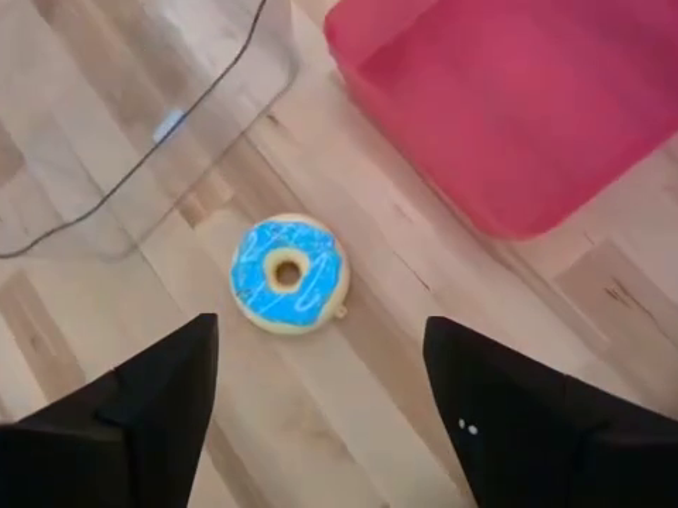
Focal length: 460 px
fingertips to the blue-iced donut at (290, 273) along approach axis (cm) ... 19
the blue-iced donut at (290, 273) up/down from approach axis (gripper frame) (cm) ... down by 7
